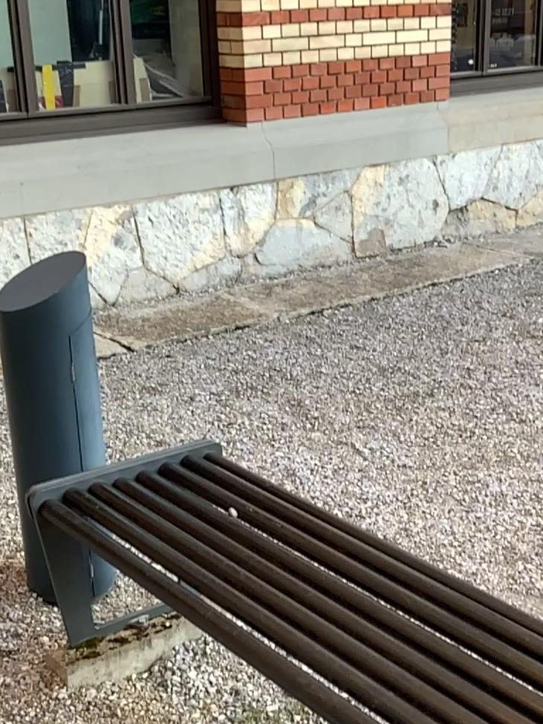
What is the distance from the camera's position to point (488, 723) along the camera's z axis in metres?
1.90

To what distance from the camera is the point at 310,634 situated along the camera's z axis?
219 centimetres

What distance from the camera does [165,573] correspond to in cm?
246

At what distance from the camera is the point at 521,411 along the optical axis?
4.69 m

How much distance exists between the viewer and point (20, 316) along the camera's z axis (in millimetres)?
3079

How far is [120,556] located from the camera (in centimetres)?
255

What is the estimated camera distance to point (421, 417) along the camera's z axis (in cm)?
467

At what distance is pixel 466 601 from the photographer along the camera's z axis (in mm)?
2293
